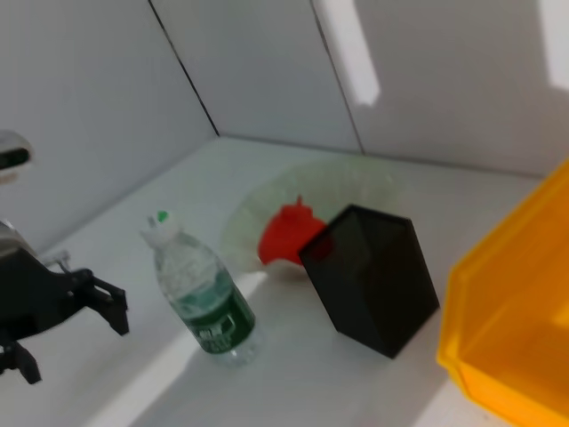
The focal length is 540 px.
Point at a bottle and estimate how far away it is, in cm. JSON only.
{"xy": [200, 298], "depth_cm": 47.9}
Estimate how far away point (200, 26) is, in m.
0.897
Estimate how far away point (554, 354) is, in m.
0.411
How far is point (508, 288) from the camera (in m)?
0.389
